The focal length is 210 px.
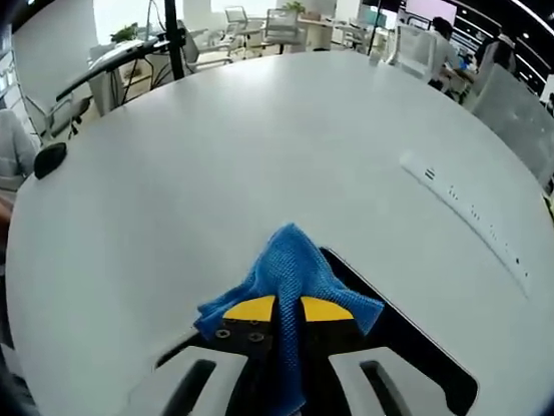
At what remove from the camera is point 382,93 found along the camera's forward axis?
37.7 cm

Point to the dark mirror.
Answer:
(400, 344)

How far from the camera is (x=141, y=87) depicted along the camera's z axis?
7.930 feet

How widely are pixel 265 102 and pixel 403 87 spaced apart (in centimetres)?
42.9

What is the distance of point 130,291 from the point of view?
131mm

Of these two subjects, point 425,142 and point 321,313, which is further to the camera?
point 425,142

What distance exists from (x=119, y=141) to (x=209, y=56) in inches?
125.11

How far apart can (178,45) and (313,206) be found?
66.0 centimetres

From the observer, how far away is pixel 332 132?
0.259 metres

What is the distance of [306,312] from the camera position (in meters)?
0.093

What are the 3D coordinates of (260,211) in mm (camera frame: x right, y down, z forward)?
(-14, 3, 183)

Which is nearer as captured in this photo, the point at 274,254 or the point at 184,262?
the point at 274,254

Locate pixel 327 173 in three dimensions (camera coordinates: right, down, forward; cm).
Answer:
(5.2, -3.5, 21.3)

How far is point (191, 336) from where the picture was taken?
0.113m

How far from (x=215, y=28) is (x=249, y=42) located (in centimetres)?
83.5

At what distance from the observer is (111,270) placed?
0.454 feet

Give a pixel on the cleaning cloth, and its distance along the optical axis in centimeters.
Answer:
(288,277), 11.7 centimeters

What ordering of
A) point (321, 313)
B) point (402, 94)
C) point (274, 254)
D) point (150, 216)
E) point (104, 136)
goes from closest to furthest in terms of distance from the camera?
1. point (321, 313)
2. point (274, 254)
3. point (150, 216)
4. point (104, 136)
5. point (402, 94)

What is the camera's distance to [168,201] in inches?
7.24
